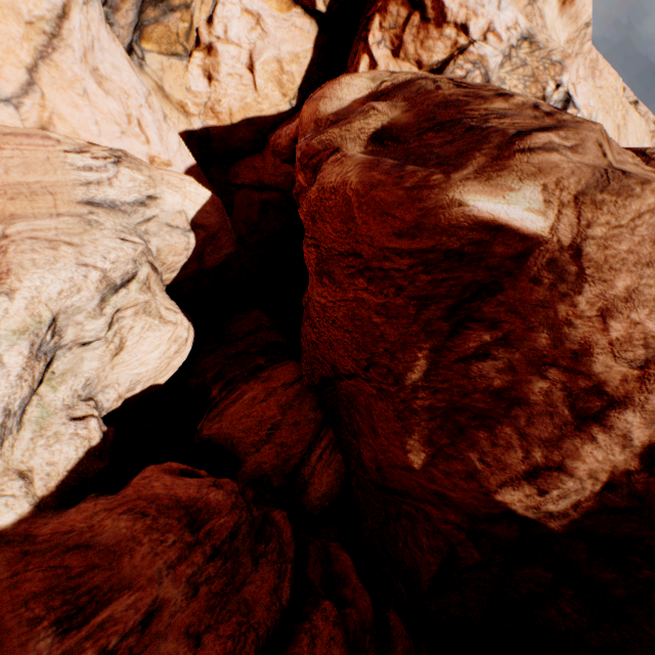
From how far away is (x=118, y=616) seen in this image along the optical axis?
4715mm

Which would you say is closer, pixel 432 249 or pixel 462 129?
pixel 432 249

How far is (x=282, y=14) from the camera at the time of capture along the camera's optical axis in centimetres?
2145

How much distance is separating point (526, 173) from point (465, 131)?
2873mm

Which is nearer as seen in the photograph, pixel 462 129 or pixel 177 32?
pixel 462 129

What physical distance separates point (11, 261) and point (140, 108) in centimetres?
979

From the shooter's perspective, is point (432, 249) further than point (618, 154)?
No

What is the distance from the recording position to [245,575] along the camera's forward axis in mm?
6301

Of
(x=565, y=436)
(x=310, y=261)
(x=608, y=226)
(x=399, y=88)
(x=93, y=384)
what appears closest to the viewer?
(x=608, y=226)

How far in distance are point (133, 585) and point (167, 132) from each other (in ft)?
50.5

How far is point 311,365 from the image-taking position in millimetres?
12414

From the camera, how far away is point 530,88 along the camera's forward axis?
20.7m

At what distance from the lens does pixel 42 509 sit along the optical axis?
18.5 ft

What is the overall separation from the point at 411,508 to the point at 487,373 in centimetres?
484

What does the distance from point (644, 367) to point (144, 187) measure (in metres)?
12.2

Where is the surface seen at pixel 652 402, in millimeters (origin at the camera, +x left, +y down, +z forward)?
(-5732, 1327, 5777)

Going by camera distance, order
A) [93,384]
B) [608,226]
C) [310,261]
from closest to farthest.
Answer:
1. [608,226]
2. [93,384]
3. [310,261]

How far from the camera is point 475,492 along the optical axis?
7.45 meters

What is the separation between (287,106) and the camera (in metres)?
23.8

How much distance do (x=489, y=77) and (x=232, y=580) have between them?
27727mm

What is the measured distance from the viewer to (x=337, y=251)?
890cm

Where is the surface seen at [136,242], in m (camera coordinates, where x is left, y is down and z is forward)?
(4.90, -2.20, 8.41)

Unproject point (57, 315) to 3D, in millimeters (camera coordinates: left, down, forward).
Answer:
(5568, -243, 6762)
